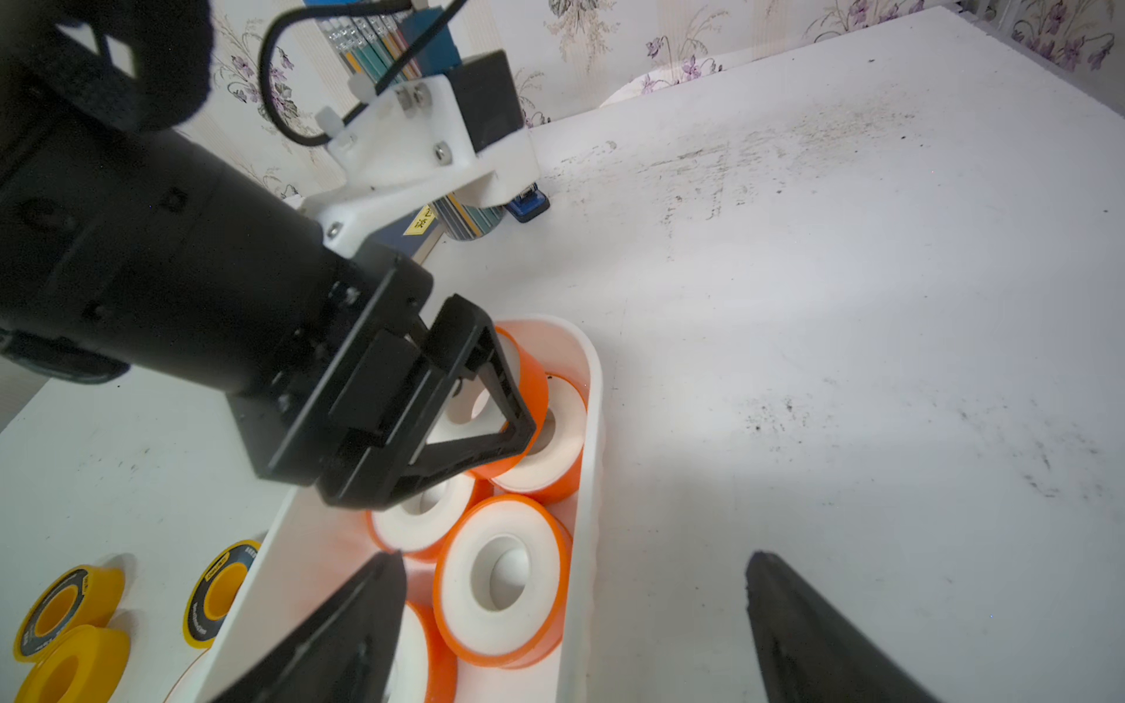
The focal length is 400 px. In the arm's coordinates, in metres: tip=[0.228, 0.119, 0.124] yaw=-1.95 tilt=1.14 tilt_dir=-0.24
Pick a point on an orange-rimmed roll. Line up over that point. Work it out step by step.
Orange-rimmed roll: at (501, 577)
Where the gripper would land: (640, 625)
Offset right in the image: about -0.070 m
Offset up in the image: about 0.021 m
Image right, in the arm's axes = (cos(yaw), sin(yaw)) = (cos(-1.95), sin(-1.95)) = (-0.370, -0.929)
Image up, in the arm's axes = (-sin(yaw), cos(yaw)) = (0.929, -0.370)
Move = offset right * image right + offset up * image up = -0.070 * (-0.370, -0.929) + 0.021 * (0.929, -0.370) = (0.045, 0.057) m
New position = tip + move = (0.228, 0.119) + (0.045, 0.057) = (0.273, 0.176) m
Length of the move = sqrt(0.045^2 + 0.057^2) = 0.073 m
Lined up already (within 0.02 m)? 0.073 >= 0.02, so no
